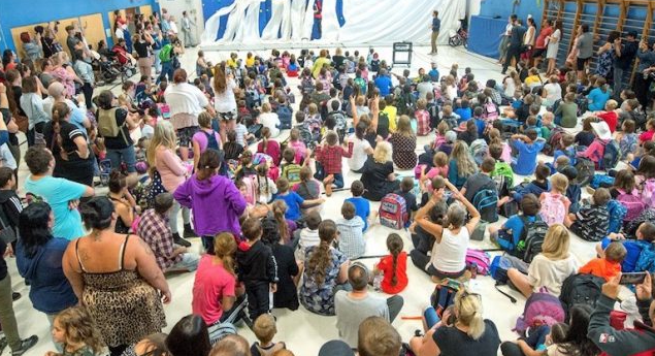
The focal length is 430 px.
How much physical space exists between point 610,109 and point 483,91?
206 centimetres

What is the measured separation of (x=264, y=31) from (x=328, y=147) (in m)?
14.5

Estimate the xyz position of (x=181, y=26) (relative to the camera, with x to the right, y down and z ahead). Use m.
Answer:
(-6.40, -6.63, 18.72)

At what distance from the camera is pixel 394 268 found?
3.84 meters

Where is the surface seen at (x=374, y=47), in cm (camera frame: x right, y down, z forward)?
(189, -520, 1720)

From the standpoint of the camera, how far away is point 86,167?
4.58 meters

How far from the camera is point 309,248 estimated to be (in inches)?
144

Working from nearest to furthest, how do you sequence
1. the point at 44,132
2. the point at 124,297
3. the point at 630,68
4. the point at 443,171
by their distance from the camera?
the point at 124,297 < the point at 44,132 < the point at 443,171 < the point at 630,68

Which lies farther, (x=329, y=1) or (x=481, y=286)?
(x=329, y=1)

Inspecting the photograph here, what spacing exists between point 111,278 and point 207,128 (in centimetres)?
273

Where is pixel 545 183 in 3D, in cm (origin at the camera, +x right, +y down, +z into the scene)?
(238, 6, 473)

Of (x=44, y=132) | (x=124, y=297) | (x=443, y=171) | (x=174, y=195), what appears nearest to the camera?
(x=124, y=297)

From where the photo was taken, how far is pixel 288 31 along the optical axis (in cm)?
1851

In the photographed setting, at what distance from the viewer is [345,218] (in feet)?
13.8

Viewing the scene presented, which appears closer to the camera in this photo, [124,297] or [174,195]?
[124,297]

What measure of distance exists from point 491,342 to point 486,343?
0.04 metres

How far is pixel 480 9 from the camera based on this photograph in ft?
55.3

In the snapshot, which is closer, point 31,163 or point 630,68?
point 31,163

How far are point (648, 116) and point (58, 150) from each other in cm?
939

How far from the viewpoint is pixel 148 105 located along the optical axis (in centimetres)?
780

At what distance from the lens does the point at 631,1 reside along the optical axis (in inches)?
401

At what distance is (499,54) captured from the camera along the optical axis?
47.8 ft

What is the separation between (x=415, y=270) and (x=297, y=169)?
1.84 m
